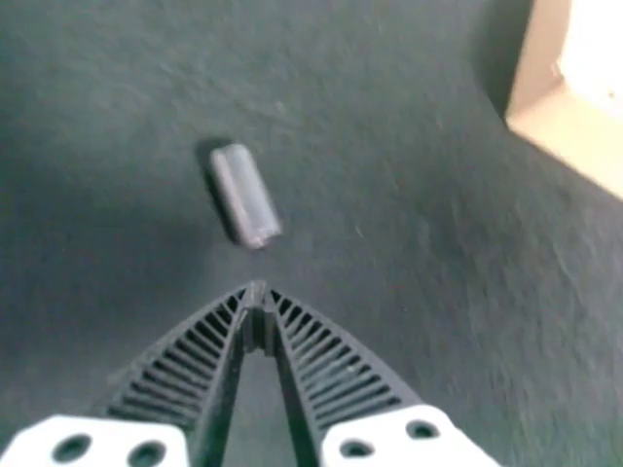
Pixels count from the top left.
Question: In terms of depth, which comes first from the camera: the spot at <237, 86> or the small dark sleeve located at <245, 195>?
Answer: The small dark sleeve located at <245, 195> is closer to the camera.

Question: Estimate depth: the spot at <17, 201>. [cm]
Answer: Roughly 14.1 cm from the viewpoint.

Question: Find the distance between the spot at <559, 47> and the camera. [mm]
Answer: 199 mm or so.

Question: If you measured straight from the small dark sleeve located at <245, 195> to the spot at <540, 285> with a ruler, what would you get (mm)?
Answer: My estimate is 137 mm.

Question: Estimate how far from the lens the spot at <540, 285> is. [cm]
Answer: It's 19.6 cm away.

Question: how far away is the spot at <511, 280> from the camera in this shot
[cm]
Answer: It's about 19.2 cm away.

